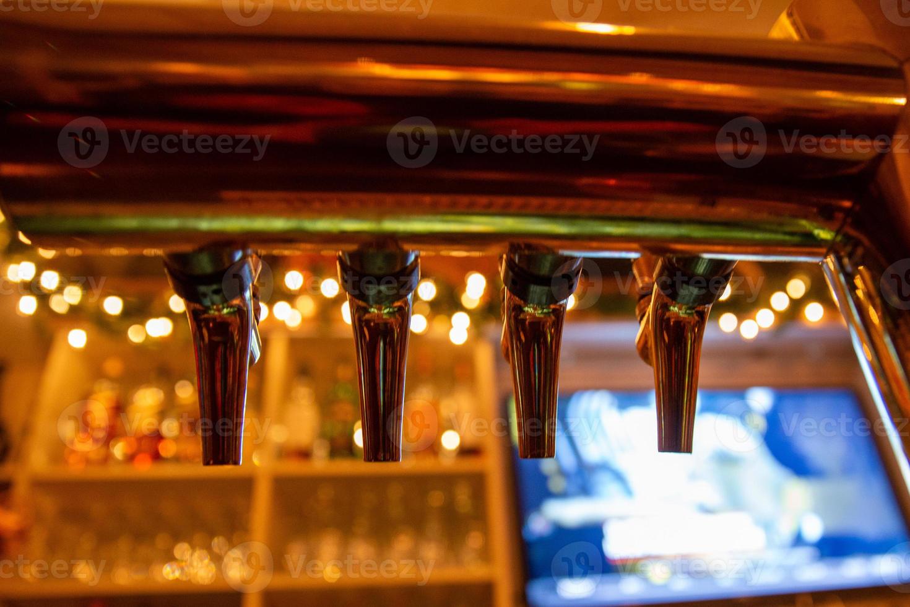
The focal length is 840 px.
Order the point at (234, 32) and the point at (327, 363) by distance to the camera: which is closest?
The point at (234, 32).

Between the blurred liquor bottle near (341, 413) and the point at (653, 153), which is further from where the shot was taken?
The blurred liquor bottle near (341, 413).

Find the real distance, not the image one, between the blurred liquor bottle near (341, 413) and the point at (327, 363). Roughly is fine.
181 mm.

